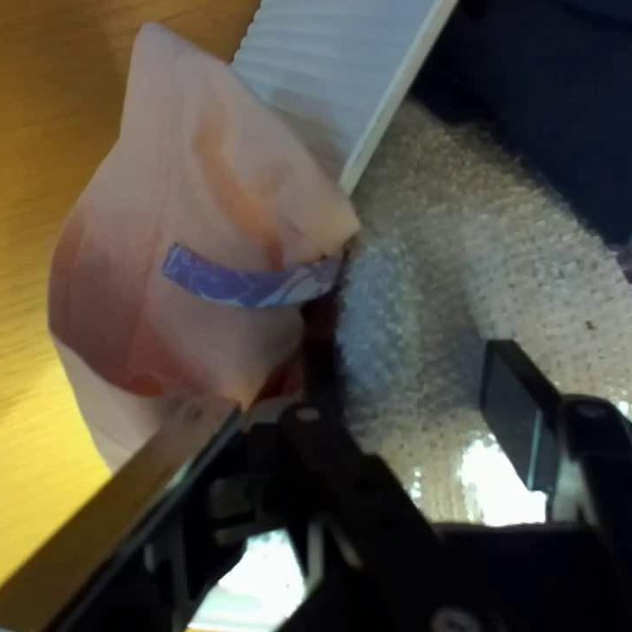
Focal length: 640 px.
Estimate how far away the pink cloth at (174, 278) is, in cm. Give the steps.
Actual size ≈ 9.0 cm
Endpoints: (94, 438), (261, 105)
Size in the image = √((261 − 94)² + (438 − 105)²) = 373 px
Distance from the camera = focal length × actual size ÷ size in the image = 640 × 9.0 ÷ 373 = 15.4 cm
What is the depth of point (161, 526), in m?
0.10
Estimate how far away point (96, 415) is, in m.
0.15
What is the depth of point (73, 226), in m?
0.18
